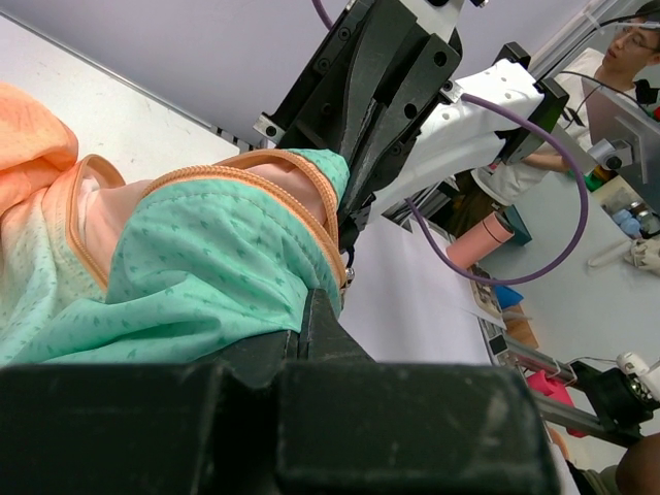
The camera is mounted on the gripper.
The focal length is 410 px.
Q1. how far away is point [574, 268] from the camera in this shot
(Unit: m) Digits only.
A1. 2.22

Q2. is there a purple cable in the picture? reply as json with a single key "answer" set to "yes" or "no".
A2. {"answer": "yes"}

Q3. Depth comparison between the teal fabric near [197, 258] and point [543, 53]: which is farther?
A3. point [543, 53]

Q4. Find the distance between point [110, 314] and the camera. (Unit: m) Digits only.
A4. 0.11

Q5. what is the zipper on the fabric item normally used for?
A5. it's used to open and close the fabric item.

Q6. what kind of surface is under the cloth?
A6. it's lying on a plain white tabletop.

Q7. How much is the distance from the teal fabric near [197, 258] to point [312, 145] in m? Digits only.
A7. 0.12

